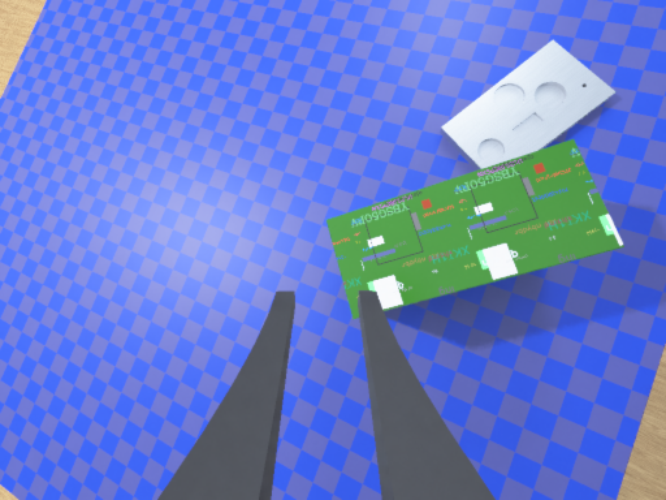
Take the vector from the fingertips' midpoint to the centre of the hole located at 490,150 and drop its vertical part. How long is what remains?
23 cm
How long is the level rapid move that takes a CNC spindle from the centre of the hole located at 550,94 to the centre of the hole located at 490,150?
9 cm
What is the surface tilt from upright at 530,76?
90 deg
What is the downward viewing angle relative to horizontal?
75 deg
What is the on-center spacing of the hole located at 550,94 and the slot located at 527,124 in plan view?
4 cm
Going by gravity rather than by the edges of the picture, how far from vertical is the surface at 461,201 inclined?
90 deg
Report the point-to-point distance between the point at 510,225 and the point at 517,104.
23 cm
